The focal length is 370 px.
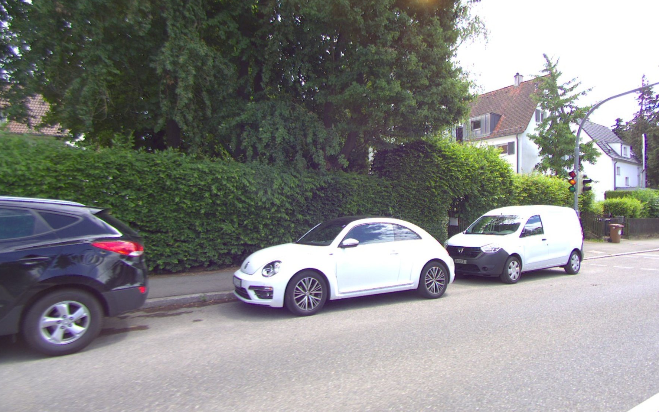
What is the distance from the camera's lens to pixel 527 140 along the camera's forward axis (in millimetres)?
26764

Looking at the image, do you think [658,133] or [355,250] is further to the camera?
[658,133]

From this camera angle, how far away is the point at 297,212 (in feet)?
31.3

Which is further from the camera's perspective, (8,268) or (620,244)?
(620,244)

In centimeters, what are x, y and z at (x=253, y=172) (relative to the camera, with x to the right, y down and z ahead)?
(-185, -79, 893)

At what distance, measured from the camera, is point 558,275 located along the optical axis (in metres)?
8.81

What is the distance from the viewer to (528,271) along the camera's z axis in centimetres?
964

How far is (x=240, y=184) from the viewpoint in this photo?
8.70 m

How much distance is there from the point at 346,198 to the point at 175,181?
445 centimetres

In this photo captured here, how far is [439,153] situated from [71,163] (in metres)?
10.0

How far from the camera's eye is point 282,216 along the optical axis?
30.7 ft

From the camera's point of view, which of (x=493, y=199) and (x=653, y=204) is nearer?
(x=493, y=199)

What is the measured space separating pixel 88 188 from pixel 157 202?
4.07 ft

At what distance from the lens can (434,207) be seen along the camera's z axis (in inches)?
490

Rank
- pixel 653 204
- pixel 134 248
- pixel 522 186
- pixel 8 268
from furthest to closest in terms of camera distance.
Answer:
pixel 653 204
pixel 522 186
pixel 134 248
pixel 8 268

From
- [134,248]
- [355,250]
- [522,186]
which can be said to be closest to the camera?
[134,248]

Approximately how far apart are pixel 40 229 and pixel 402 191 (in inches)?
363

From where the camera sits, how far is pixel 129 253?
4.60m

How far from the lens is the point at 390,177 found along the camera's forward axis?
11532mm

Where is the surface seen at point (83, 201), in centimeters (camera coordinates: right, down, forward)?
(-479, -9, 723)

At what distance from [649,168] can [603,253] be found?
1647 inches

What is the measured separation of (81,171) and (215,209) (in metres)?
2.64

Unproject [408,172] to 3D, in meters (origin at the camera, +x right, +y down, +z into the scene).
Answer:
(2.52, -1.03, 11.64)
